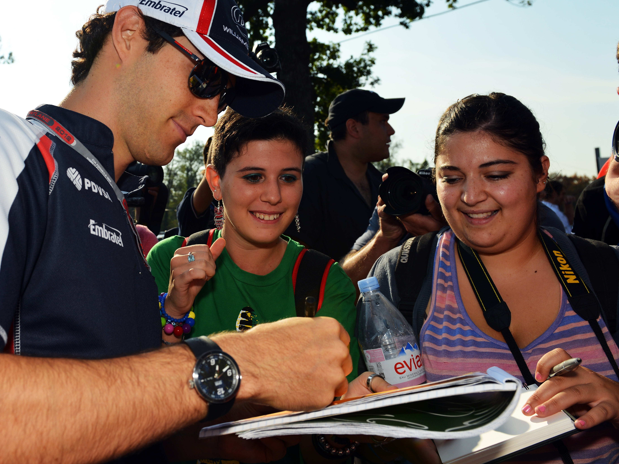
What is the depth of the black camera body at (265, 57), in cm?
217.4
